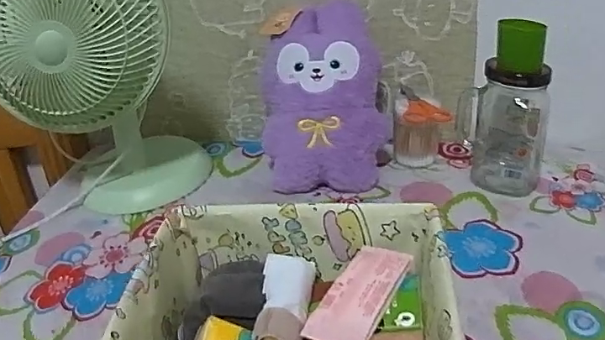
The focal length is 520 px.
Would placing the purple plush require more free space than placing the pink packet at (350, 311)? Yes.
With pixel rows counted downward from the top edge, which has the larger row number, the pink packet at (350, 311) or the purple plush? The pink packet.
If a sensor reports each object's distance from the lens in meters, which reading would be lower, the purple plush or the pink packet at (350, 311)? The pink packet.
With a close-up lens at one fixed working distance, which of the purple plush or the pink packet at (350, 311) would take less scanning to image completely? The pink packet.
